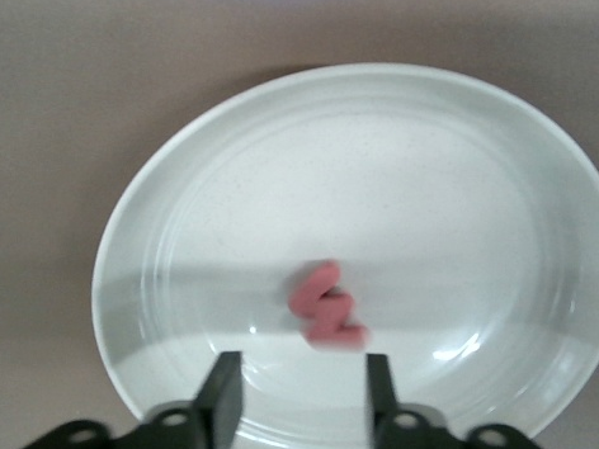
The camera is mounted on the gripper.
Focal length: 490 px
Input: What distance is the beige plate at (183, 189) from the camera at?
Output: Around 17.4 centimetres
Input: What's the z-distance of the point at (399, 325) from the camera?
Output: Around 21.0 centimetres
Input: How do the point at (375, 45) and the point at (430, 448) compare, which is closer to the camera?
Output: The point at (430, 448)
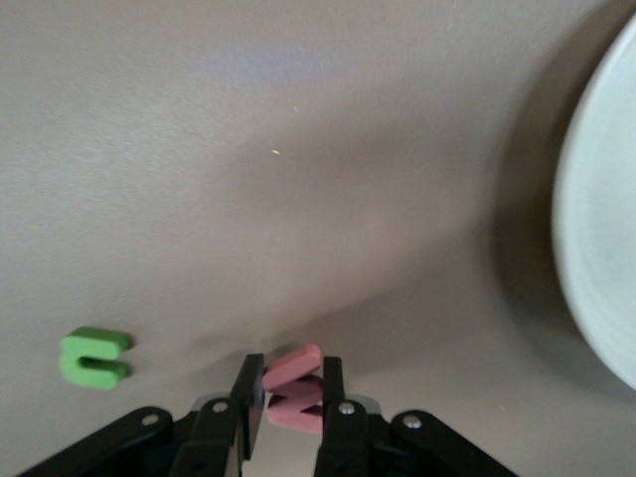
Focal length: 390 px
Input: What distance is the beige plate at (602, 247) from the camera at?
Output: Around 15.8 centimetres
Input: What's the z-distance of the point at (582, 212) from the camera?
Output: Around 15.2 centimetres
